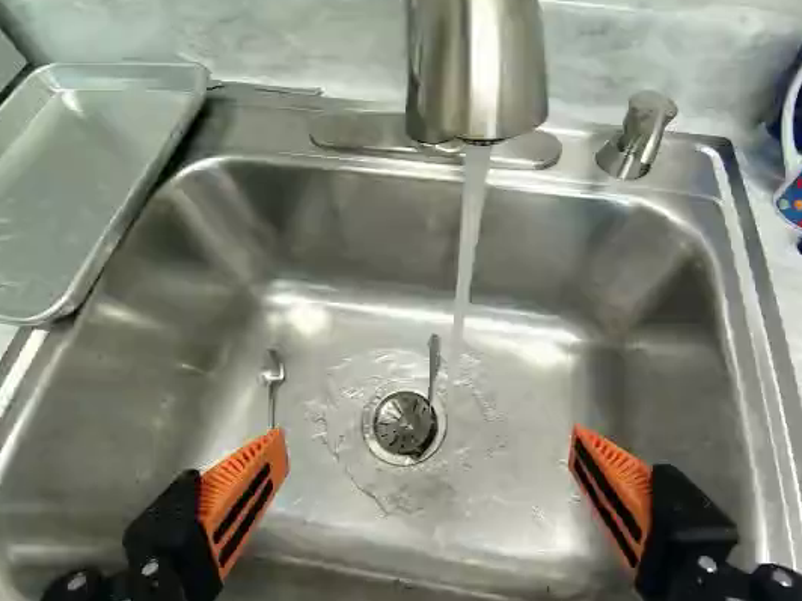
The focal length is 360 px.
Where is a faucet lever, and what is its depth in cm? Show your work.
Pixel: (639, 136)
Edges: (621, 126), (658, 147)
Size in pixels = √((658 - 621)² + (147 - 126)²) = 43 px
Actual size ≈ 3.9 cm
Depth = focal length × actual size / size in pixels = 360 × 3.9 / 43 = 32.7 cm
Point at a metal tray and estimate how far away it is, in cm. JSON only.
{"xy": [56, 187], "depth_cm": 35.7}
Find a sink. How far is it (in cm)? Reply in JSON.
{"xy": [532, 506], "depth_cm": 43.8}
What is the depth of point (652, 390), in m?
0.38
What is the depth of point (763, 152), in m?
0.36
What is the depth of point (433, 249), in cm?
43.7
